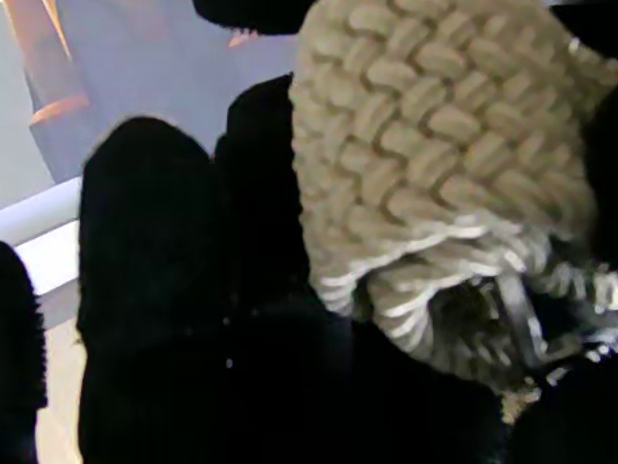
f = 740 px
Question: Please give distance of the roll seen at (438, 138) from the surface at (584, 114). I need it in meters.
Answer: 0.017 meters

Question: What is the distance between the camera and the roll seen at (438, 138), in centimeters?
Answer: 8.2 centimeters

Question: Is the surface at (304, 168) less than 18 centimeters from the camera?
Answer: Yes

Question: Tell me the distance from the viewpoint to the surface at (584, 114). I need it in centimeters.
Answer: 8.4 centimeters

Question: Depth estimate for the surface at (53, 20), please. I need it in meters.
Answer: 0.360 meters

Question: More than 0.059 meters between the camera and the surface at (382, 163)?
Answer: Yes

